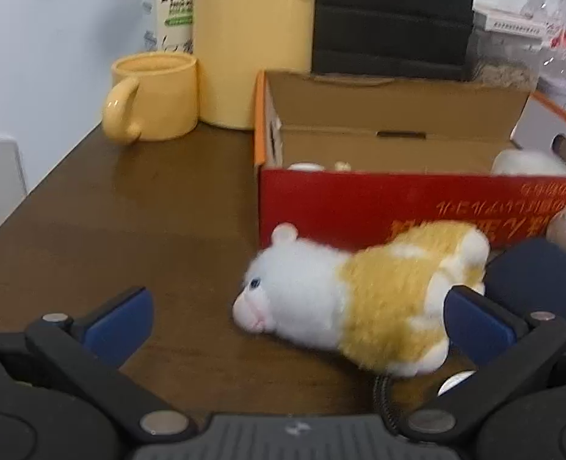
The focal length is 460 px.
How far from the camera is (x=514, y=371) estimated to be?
75 millimetres

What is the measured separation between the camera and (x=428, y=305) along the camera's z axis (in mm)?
188

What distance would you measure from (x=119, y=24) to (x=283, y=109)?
0.414 meters

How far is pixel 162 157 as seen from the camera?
441 millimetres

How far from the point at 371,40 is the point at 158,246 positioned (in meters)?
0.426

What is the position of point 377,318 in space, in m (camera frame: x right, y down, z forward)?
(0.040, 0.039, 0.192)

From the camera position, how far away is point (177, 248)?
12.73 inches

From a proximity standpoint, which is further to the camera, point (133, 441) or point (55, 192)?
point (55, 192)

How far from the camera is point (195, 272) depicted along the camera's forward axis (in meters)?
0.302

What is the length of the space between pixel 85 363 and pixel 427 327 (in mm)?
150

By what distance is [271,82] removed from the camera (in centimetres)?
46.4

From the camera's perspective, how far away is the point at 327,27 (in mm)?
571

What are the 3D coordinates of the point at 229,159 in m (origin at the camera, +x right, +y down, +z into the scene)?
(-0.053, -0.069, 0.443)

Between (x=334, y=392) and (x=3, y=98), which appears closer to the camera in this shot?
(x=334, y=392)

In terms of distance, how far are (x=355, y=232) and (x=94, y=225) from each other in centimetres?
20.0

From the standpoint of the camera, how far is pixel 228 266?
1.016 feet

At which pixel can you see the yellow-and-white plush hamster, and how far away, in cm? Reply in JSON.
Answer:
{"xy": [363, 294], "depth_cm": 19.8}

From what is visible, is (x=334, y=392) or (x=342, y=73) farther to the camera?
(x=342, y=73)
